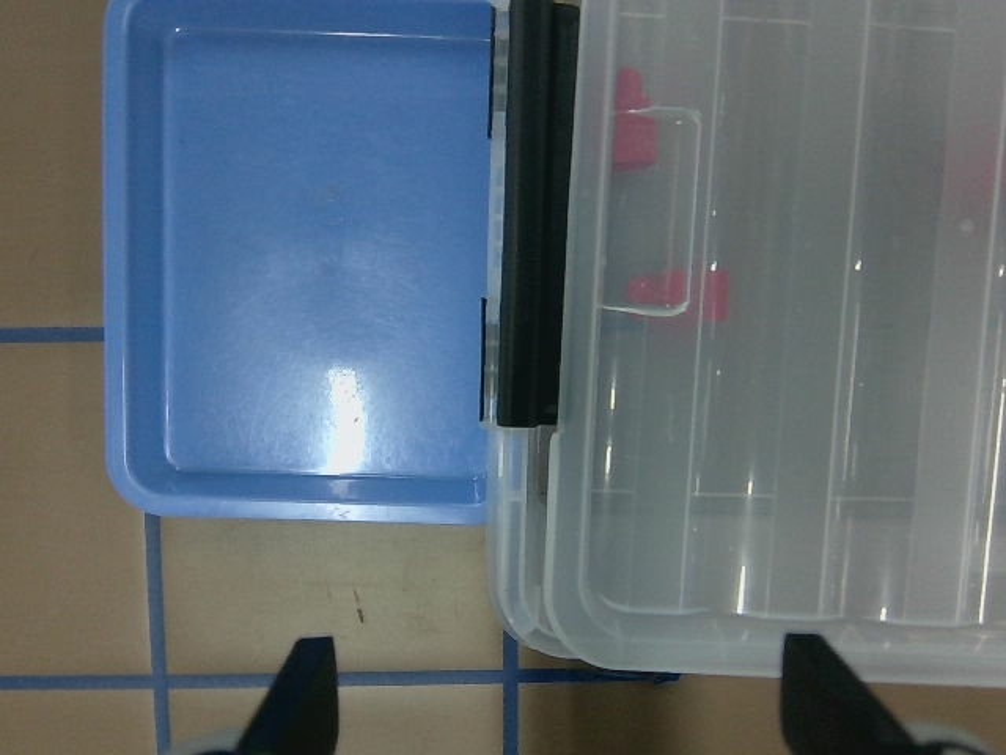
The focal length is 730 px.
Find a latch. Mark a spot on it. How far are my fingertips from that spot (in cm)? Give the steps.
Where the fingertips would meet: pixel (563, 641), depth ≈ 16.0 cm
Latch: pixel (527, 220), depth ≈ 29.9 cm
Ahead = object depth − fingertip depth = 29.9 − 16.0 = 13.9 cm
Right of the fingertips ≈ -0.5 cm
Down from the fingertips ≈ -12.2 cm
Distance = √(ahead² + right² + down²) = √(13.9² + (-0.5)² + (-12.2)²) = 18.5 cm
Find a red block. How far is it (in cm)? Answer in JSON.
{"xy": [676, 290], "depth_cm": 33.1}
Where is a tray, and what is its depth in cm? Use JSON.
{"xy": [316, 268], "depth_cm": 46.7}
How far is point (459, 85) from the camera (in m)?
0.460
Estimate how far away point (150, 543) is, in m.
0.480
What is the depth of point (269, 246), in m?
0.466
